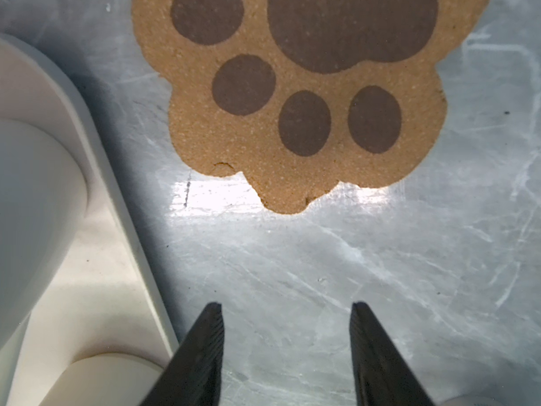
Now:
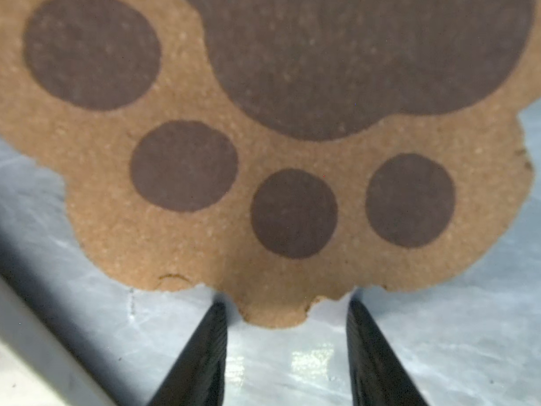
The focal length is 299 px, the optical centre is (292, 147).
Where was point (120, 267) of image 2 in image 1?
[192, 150]
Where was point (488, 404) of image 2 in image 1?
[438, 316]
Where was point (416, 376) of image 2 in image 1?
[382, 283]
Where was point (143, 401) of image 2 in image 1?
[176, 292]
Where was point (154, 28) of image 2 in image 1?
[242, 0]
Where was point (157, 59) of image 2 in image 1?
[240, 18]
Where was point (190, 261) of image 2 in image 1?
[236, 153]
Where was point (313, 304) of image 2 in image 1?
[311, 195]
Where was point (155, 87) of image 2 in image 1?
[236, 34]
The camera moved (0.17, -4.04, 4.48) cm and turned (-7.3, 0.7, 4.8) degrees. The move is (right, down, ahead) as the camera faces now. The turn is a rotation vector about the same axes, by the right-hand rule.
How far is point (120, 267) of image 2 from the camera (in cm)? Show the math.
Same point in image 1: (192, 150)
Lens distortion: small, but non-square pixels can throw off triangulation
Depth ≈ 7.8 cm
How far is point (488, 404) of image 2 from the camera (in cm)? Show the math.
Same point in image 1: (438, 316)
Lens distortion: small, but non-square pixels can throw off triangulation
Depth ≈ 12.0 cm
